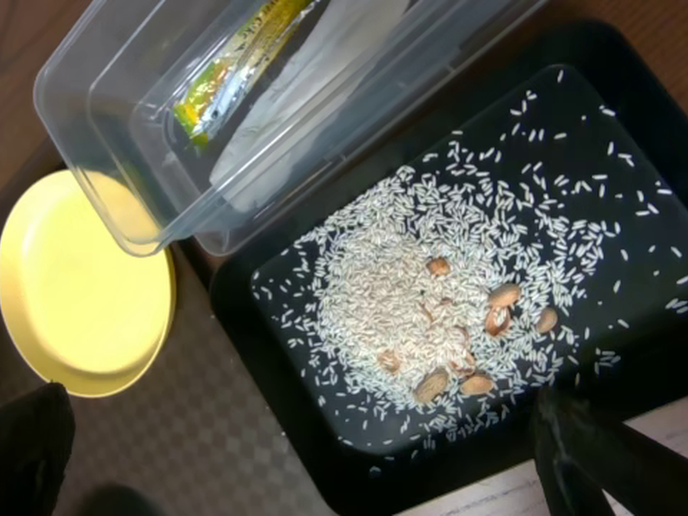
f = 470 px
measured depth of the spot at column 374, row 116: 29.4 cm
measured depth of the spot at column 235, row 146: 30.6 cm
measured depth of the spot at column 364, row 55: 27.4 cm
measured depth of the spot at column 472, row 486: 30.3 cm
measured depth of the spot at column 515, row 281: 28.7 cm
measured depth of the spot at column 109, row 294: 36.8 cm
